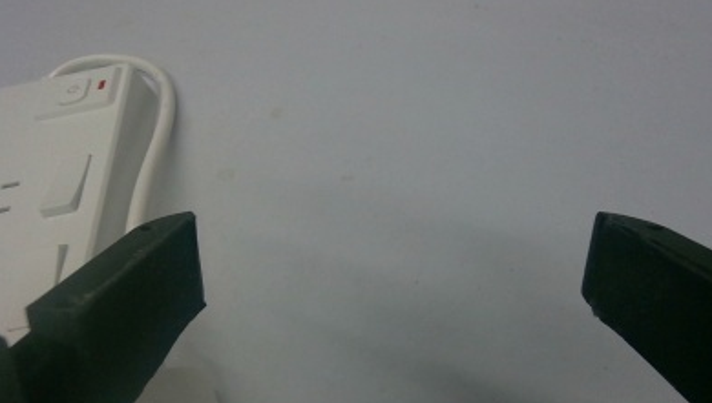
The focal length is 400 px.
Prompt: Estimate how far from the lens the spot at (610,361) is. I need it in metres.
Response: 0.129 m

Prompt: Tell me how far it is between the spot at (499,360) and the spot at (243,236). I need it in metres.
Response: 0.109 m

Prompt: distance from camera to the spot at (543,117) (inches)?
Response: 7.3 in

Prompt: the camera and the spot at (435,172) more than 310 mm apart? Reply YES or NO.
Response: NO

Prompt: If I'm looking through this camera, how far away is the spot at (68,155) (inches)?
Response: 6.7 in

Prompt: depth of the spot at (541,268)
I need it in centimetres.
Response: 14.8 cm

